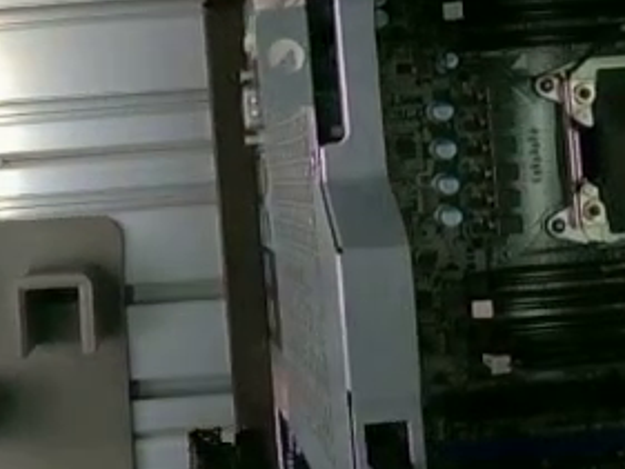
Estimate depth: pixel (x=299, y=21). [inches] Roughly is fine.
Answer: about 8 in
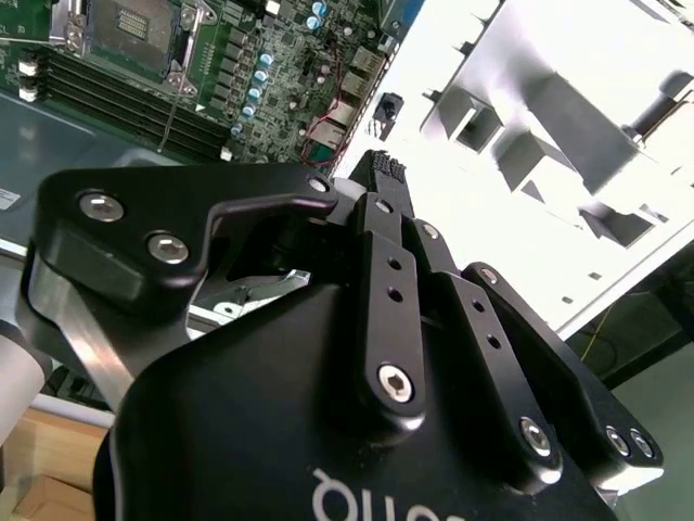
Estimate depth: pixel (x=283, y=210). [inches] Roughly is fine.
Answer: about 4 in
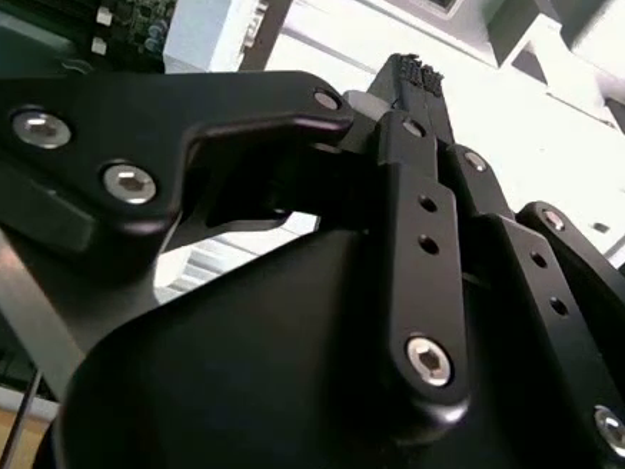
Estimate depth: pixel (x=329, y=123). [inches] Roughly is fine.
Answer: about 4 in
